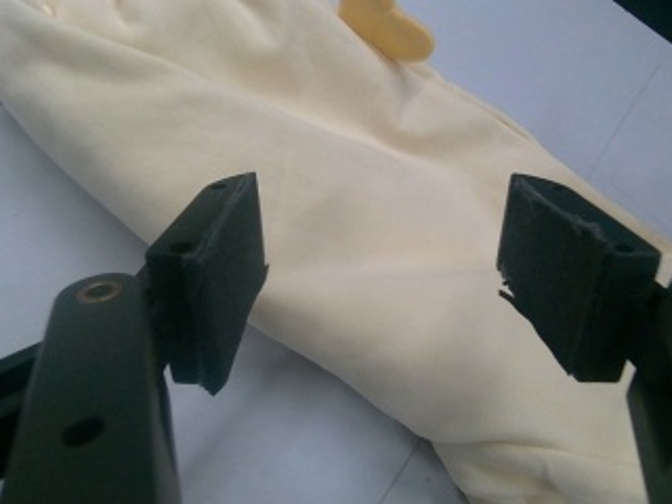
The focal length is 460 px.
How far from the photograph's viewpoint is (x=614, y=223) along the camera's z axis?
0.272 feet

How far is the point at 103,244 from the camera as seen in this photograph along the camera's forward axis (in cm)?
15.7

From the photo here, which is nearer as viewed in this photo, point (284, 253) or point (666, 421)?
point (666, 421)

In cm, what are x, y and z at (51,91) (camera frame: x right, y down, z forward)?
(-8.2, -4.6, 13.3)

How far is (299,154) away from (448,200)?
66 millimetres

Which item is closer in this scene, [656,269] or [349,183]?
[656,269]

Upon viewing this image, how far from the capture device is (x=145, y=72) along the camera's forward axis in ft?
0.442

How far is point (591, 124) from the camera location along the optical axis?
0.287 metres

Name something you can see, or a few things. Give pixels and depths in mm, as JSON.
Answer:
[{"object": "cloth", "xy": [379, 158], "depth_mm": 173}]

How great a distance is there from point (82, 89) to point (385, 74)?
113 millimetres

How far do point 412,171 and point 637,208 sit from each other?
16.3 centimetres

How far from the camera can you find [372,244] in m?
0.153

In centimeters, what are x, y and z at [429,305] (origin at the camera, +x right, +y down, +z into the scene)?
(2.7, 1.6, 13.3)

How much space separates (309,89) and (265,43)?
2.3 cm

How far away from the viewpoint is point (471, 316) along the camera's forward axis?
13.5cm

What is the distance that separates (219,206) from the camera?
9.2 centimetres

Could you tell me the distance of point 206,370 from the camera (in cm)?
8.3

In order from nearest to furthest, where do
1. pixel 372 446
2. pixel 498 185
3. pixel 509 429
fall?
1. pixel 509 429
2. pixel 372 446
3. pixel 498 185
